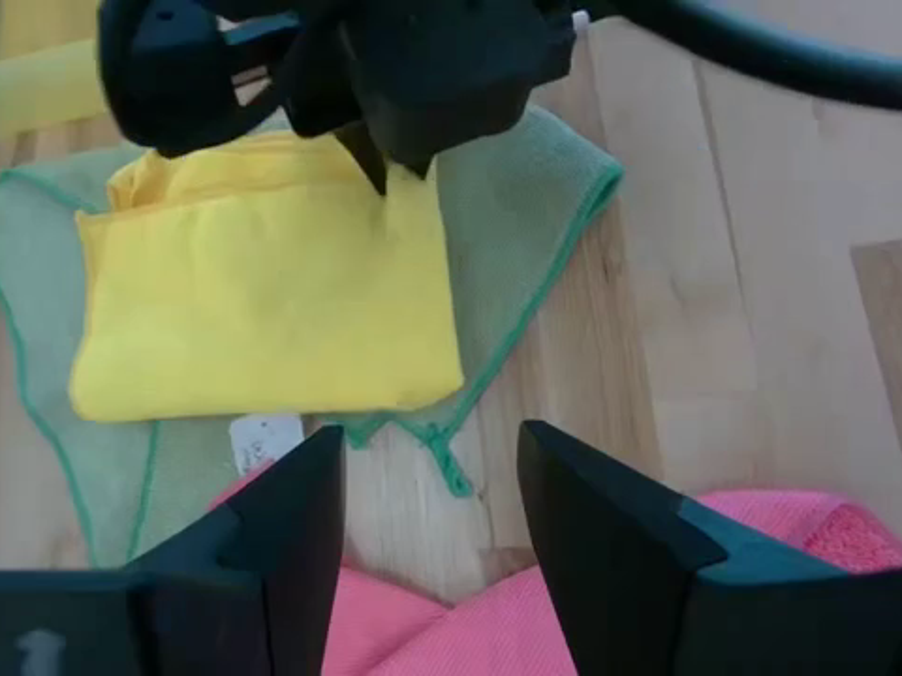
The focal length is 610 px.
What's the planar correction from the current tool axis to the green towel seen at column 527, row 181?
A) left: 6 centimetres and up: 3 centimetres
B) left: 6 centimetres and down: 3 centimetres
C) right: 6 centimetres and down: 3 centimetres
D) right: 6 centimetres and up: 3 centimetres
D

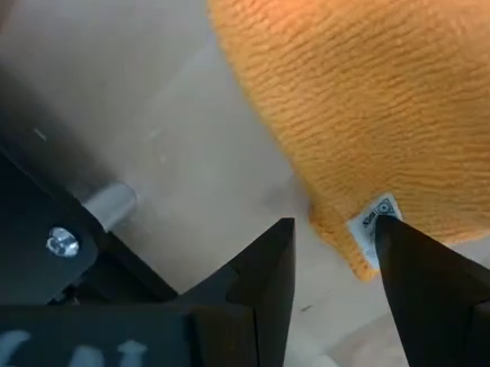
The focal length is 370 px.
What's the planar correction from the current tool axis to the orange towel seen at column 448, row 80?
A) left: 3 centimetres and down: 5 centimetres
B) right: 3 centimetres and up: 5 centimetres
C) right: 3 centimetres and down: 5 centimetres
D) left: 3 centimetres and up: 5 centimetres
B

